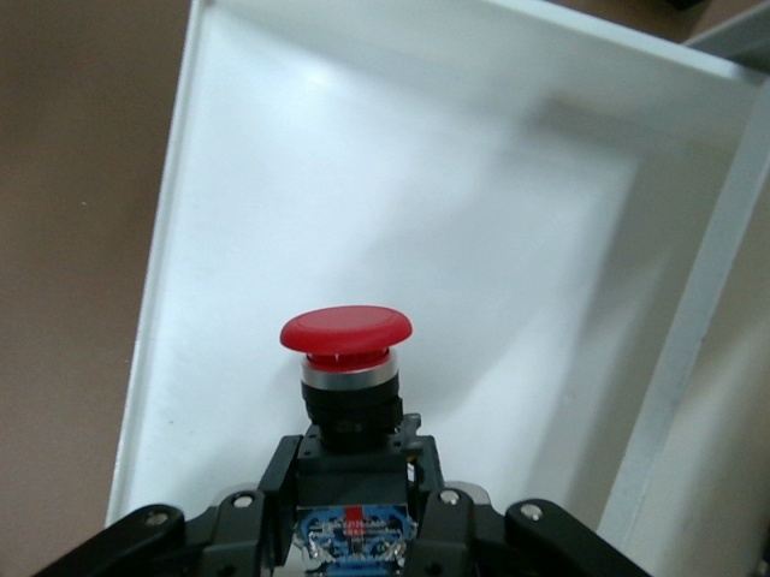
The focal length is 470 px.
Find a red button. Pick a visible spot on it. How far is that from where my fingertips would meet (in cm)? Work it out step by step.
Where the fingertips would meet: pixel (357, 459), depth ≈ 16.4 cm
Red button: pixel (341, 337), depth ≈ 13.3 cm
Forward = object depth − fingertip depth = 13.3 − 16.4 = -3.1 cm
Right of the fingertips ≈ -0.2 cm
Down from the fingertips ≈ -4.6 cm
Total distance = √(forward² + right² + down²) = √((-3.1)² + (-0.2)² + (-4.6)²) = 5.6 cm
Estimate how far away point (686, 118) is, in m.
0.213
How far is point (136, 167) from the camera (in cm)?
31.6
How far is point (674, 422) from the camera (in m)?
0.195
